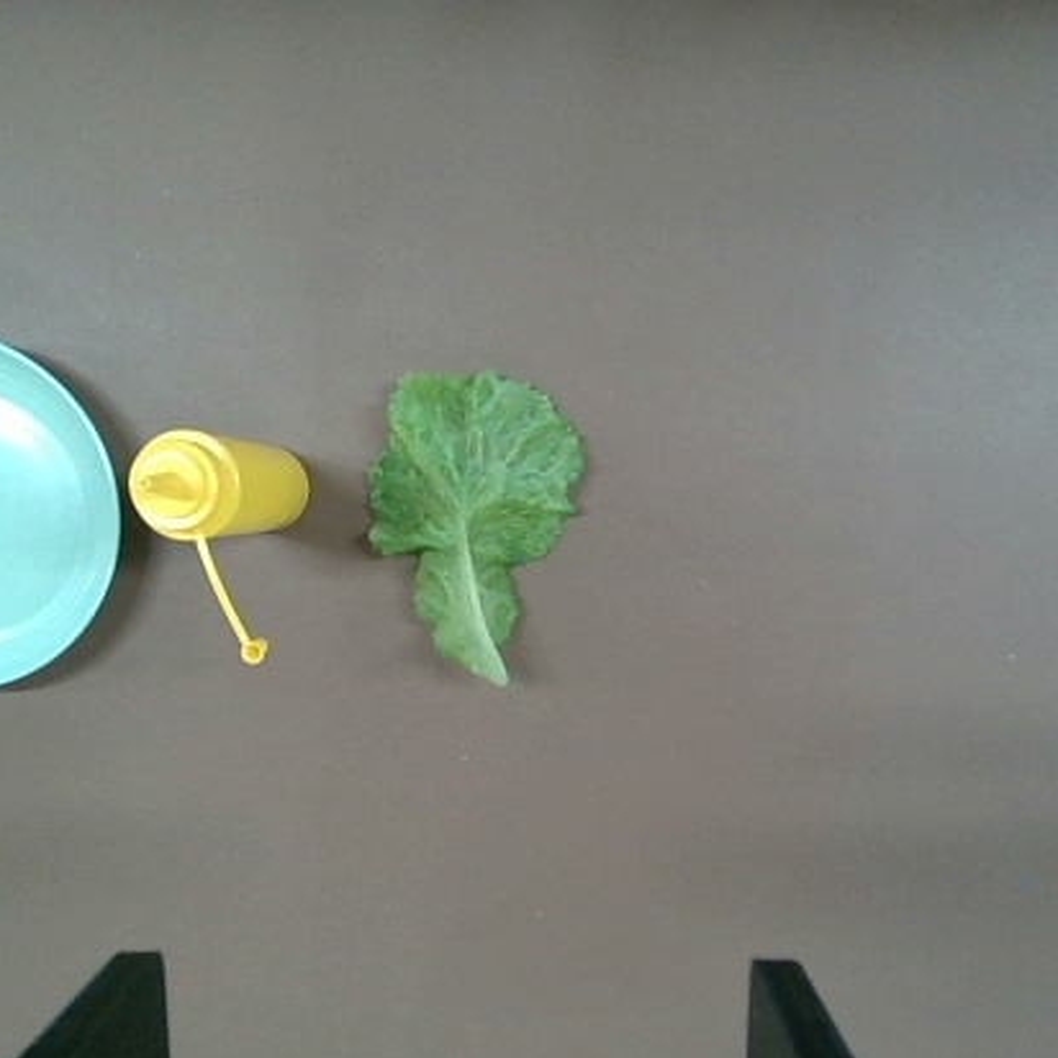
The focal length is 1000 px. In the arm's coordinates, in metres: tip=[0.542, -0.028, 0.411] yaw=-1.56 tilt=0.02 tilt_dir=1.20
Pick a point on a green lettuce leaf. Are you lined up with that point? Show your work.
Green lettuce leaf: at (471, 481)
Where the gripper would land: (521, 646)
Gap right in the image ≈ -0.026 m
Gap up in the image ≈ 0.094 m
Image right, in the arm's axes = (cos(yaw), sin(yaw)) = (cos(-1.56), sin(-1.56)) = (0.011, -1.000)
Image up, in the arm's axes = (-sin(yaw), cos(yaw)) = (1.000, 0.011)
Move = gap right × image right + gap up × image up = -0.026 × (0.011, -1.000) + 0.094 × (1.000, 0.011) = (0.094, 0.027) m
Target = tip + move = (0.542, -0.028) + (0.094, 0.027) = (0.636, -0.001) m
Distance to move = √(0.094² + 0.027²) = 0.098 m
Lined up (within 0.02 m)? 0.098 ≥ 0.02, so no
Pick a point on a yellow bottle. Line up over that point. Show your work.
Yellow bottle: at (199, 486)
Where the gripper would land: (521, 646)
Gap right in the image ≈ -0.130 m
Gap up in the image ≈ 0.090 m
Image right, in the arm's axes = (cos(yaw), sin(yaw)) = (cos(-1.56), sin(-1.56)) = (0.011, -1.000)
Image up, in the arm's axes = (-sin(yaw), cos(yaw)) = (1.000, 0.011)
Move = gap right × image right + gap up × image up = -0.130 × (0.011, -1.000) + 0.090 × (1.000, 0.011) = (0.089, 0.131) m
Target = tip + move = (0.542, -0.028) + (0.089, 0.131) = (0.631, 0.103) m
Distance to move = √(0.089² + 0.131²) = 0.158 m
Already lined up (within 0.02 m)? 0.158 ≥ 0.02, so no
